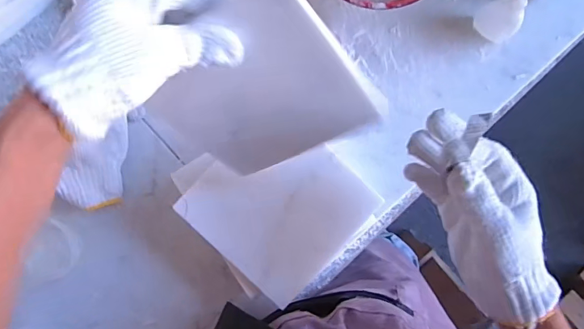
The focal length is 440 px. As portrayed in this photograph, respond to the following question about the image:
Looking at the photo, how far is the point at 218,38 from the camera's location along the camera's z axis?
284mm

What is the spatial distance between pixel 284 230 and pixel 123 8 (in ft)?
0.867

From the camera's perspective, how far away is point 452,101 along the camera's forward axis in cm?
51.3

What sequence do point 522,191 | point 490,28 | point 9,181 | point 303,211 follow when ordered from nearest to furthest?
point 9,181, point 522,191, point 303,211, point 490,28

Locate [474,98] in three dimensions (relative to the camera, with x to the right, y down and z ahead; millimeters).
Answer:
(214, -77, 513)

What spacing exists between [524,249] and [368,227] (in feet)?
0.748

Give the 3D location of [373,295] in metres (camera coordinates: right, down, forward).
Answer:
(0.085, 0.135, 0.454)

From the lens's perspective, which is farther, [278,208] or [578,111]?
[578,111]

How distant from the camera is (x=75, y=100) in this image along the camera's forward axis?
0.246m

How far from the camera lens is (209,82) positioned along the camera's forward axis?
331 millimetres

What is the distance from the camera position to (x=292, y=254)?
45.0cm

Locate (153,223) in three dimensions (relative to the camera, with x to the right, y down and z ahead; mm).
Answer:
(-161, 69, 523)

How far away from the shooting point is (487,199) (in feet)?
1.024

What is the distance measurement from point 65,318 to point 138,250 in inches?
4.48

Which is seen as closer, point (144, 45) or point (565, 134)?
point (144, 45)

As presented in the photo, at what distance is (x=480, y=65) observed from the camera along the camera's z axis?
0.510 m

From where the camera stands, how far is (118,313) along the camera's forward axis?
521mm

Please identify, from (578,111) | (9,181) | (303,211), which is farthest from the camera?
(578,111)

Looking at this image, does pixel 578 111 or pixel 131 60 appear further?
pixel 578 111

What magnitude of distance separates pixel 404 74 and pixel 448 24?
0.079 m

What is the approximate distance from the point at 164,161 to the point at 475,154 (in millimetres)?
346

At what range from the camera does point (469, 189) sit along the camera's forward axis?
312mm

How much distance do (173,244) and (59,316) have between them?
0.502ft
